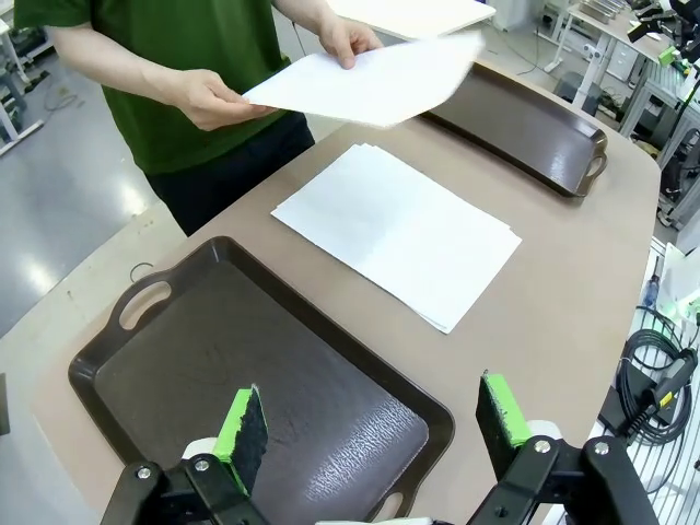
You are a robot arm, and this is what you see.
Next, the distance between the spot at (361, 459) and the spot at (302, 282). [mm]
About 231 millimeters
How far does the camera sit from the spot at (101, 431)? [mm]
About 355 millimeters
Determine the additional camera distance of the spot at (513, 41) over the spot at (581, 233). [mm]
About 2162 millimeters
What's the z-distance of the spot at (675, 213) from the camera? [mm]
About 1545 millimeters
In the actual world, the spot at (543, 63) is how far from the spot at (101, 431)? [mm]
About 3382 millimeters
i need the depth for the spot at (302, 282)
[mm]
About 503 millimeters
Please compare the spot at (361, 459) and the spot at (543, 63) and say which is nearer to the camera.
The spot at (361, 459)
